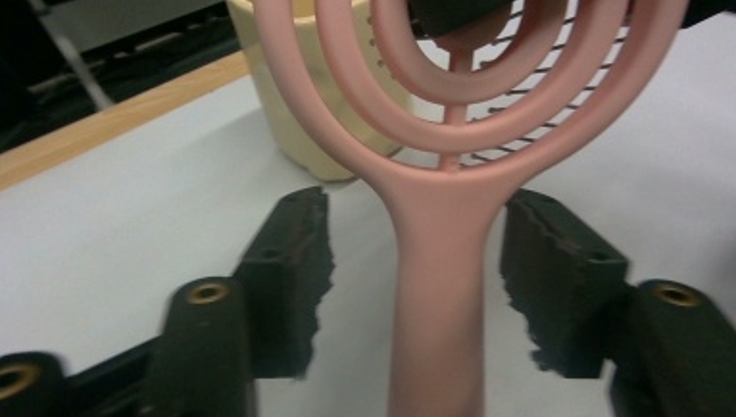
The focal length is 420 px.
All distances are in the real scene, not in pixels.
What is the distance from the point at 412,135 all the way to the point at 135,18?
170.5cm

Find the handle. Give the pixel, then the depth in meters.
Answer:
(441, 304), 0.090 meters

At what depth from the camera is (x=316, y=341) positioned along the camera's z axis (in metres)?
0.21

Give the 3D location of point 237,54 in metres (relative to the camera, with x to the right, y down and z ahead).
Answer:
(-0.149, -0.176, 0.478)

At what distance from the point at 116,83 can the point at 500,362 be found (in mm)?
1967

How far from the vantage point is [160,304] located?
0.23m

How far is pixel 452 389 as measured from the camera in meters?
0.09

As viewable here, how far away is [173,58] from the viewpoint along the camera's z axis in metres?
1.81

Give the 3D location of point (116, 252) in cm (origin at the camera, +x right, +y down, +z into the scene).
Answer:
(-15.6, 2.7, 26.1)

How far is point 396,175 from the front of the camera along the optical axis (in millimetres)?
83

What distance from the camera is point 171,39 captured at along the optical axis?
1.94m

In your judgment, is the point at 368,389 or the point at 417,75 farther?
the point at 368,389

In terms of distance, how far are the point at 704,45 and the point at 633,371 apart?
416mm

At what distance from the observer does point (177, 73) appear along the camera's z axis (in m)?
1.71

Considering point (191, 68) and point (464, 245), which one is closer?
point (464, 245)

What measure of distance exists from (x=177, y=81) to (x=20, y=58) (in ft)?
4.18

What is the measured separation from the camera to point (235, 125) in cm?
34.2

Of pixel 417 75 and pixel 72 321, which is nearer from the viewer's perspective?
pixel 417 75
